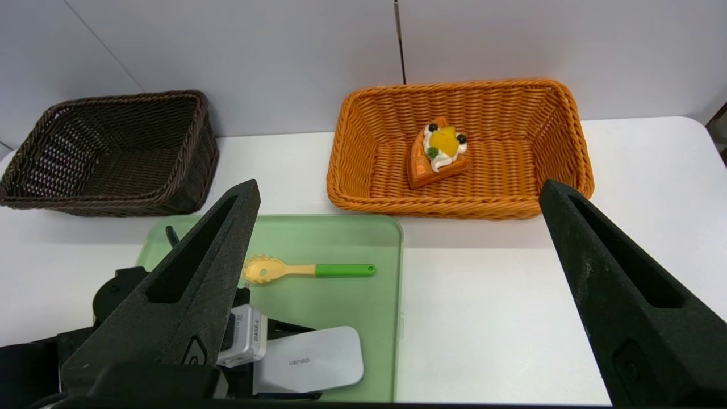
Looking at the orange basket at column 568, row 103, how wide is it? [m] Round it. 0.18
distance camera the green-handled utensil
[m] Round it. 0.47
Determine whether the cake wedge or the dark basket at column 187, row 108 is closer to the camera. cake wedge
What is the direct line distance between the green-handled utensil at column 309, row 269 and the orange basket at column 568, row 103? [m] Round it. 0.38
Guess how far the orange basket at column 568, row 103 is from the lens. [m] Round it. 0.45
Let me know the length of the orange basket at column 568, row 103. [m] Round it. 0.30
